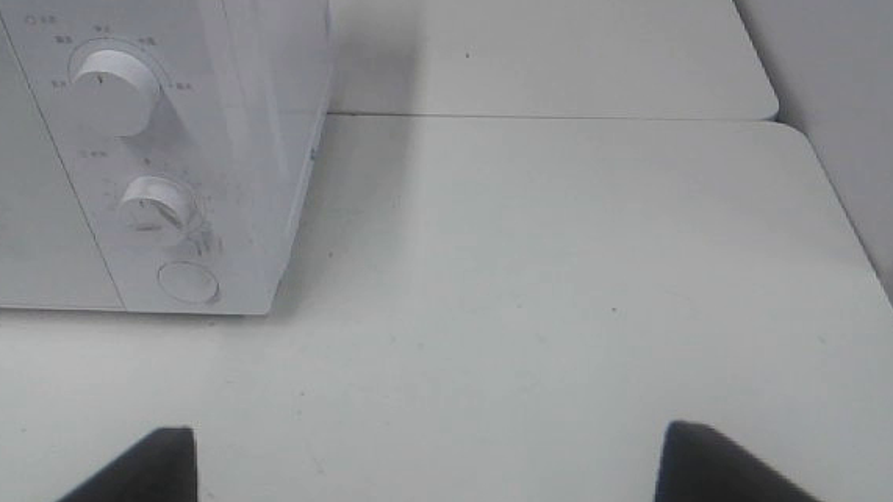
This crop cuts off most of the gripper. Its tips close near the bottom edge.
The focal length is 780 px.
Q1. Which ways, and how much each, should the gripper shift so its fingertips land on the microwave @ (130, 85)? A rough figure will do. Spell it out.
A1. One hundred twenty-nine millimetres left, twenty-seven millimetres up, two hundred sixty-six millimetres forward.

